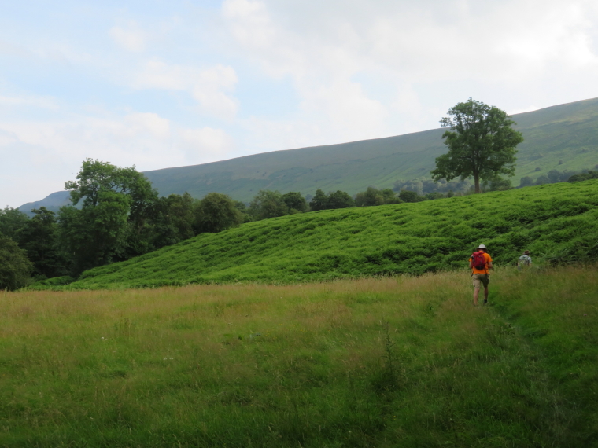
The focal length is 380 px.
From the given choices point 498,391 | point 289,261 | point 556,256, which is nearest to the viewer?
point 498,391

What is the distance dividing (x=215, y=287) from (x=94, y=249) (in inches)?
1842

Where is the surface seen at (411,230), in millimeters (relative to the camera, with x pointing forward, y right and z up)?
(31781, 9445, -563)

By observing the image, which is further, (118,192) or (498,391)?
(118,192)

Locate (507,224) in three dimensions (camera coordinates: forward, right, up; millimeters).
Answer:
(27625, 15239, -29)

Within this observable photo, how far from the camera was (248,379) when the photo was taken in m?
7.12

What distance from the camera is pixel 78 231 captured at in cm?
5691

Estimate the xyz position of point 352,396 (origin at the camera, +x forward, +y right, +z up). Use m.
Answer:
(6.33, 0.89, -2.90)

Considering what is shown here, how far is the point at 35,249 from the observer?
70.3m

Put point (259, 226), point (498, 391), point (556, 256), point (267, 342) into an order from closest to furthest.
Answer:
point (498, 391) → point (267, 342) → point (556, 256) → point (259, 226)

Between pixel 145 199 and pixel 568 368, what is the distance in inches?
2705

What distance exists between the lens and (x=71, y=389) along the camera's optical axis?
23.5ft

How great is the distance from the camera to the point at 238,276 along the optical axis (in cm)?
2961

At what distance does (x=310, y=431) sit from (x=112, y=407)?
3.43 meters

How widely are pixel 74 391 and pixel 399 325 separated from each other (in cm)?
738

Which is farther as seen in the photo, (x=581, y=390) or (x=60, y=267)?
(x=60, y=267)

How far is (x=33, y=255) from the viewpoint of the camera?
230ft

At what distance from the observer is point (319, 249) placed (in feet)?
111

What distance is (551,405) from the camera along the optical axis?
553cm

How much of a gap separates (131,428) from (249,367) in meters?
2.42

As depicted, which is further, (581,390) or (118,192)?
(118,192)

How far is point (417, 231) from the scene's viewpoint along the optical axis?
3106 centimetres

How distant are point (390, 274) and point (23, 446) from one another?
864 inches
